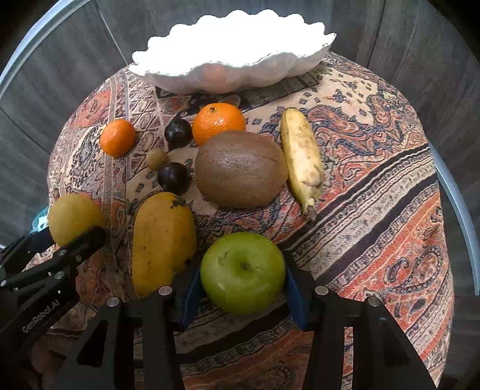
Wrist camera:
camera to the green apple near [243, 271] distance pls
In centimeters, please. Maybe 8.5 cm.
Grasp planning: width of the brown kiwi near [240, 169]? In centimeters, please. Just about 6.1 cm.
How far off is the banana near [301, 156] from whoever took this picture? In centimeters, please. About 12.7 cm.
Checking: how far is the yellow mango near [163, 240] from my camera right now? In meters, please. I'd say 0.105 m.
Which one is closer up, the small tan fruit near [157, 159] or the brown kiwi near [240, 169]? It looks like the brown kiwi is nearer.
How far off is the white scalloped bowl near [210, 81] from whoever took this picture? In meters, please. Approximately 0.140 m.
